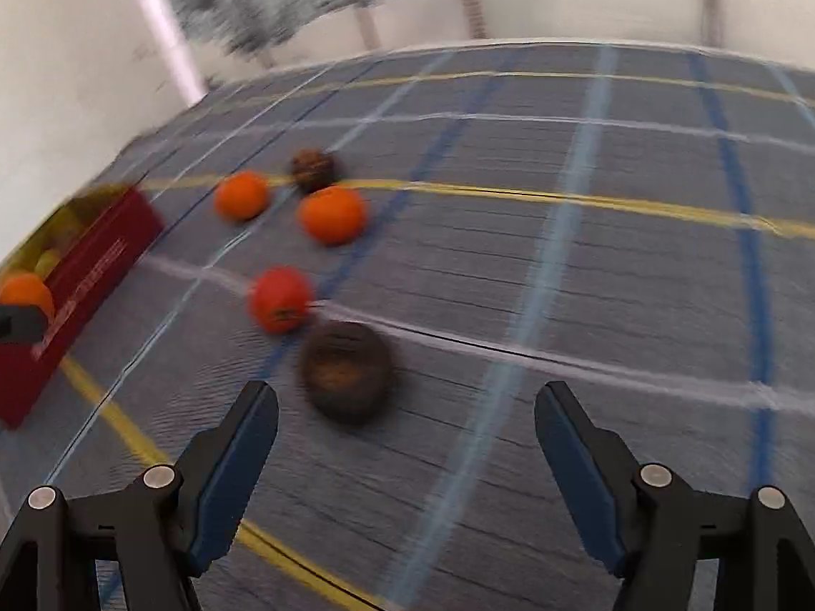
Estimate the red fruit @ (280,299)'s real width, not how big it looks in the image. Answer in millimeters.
34 millimeters
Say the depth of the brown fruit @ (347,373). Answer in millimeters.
155 millimeters
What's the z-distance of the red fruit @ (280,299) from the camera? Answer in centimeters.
19.6 centimeters
